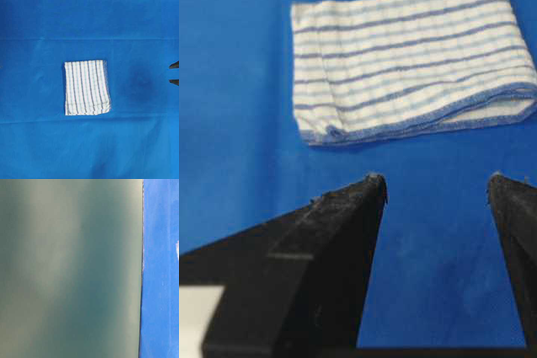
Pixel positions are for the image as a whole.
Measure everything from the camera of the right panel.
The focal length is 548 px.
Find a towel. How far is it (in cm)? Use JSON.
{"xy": [414, 59], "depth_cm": 43.4}
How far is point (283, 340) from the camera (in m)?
0.079
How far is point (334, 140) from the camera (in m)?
0.380
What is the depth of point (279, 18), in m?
0.466
